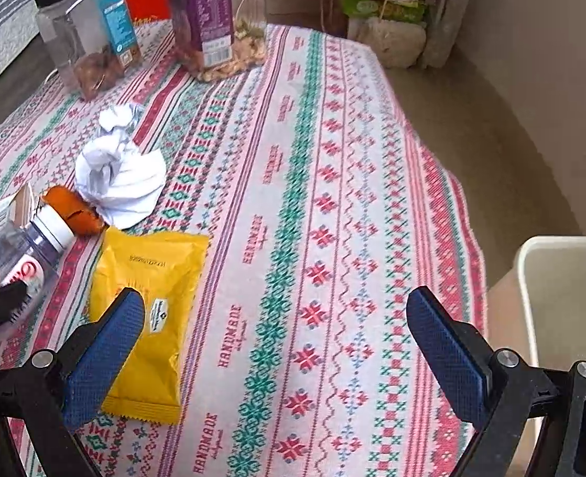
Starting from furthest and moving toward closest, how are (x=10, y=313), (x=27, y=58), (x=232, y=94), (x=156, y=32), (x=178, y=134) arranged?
(x=27, y=58), (x=156, y=32), (x=232, y=94), (x=178, y=134), (x=10, y=313)

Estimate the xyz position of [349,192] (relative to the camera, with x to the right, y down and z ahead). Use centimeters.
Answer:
(4.5, -3.6, 25.2)

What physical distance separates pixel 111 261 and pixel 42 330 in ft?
0.311

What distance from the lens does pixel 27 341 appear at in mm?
173

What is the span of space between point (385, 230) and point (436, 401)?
13.1 cm

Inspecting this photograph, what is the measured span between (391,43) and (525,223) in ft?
1.888

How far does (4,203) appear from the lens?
7.68 inches

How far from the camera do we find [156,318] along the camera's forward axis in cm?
18.2

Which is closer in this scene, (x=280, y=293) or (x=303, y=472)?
(x=303, y=472)

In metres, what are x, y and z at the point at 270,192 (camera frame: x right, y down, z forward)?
(-0.018, -0.036, 0.250)

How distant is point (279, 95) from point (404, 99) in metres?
0.580

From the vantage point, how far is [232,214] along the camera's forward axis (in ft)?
0.786

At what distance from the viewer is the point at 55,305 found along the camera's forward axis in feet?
0.629

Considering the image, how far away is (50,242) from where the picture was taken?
17.1 centimetres

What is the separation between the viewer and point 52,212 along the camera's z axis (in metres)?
0.176

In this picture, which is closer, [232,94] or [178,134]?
[178,134]

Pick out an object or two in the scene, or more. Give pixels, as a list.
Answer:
- yellow packet [144, 305]

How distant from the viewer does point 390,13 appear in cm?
66.9
